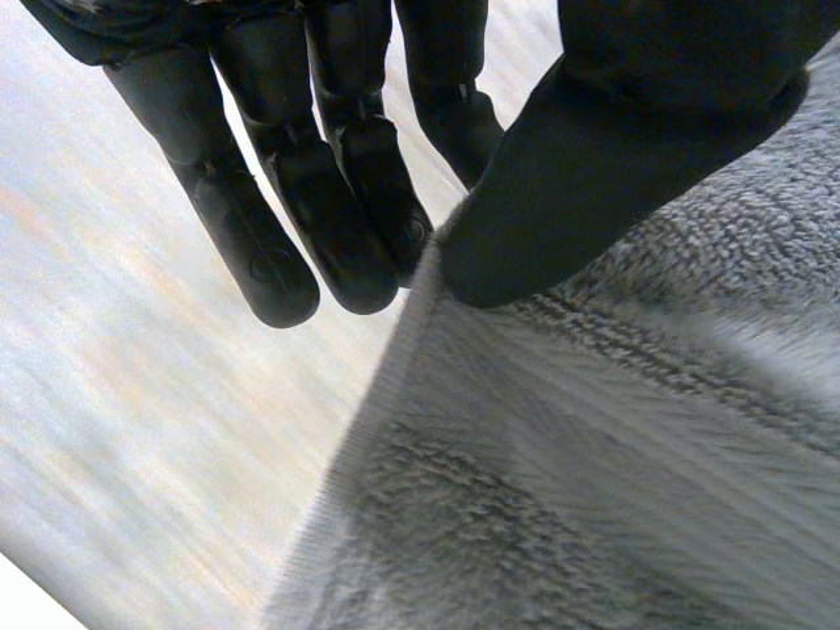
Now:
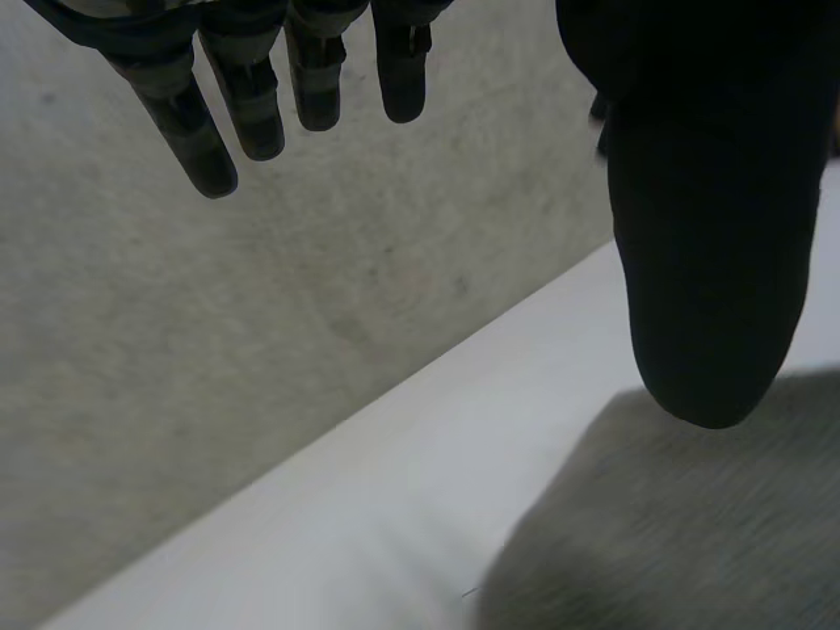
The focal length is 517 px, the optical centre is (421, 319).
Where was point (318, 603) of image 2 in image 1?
out of view
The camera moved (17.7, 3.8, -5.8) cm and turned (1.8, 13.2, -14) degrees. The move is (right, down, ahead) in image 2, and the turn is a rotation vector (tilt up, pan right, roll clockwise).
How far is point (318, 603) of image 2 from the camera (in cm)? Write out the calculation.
In image 1: out of view, so can't triangulate
Estimated depth ≈ 35.5 cm
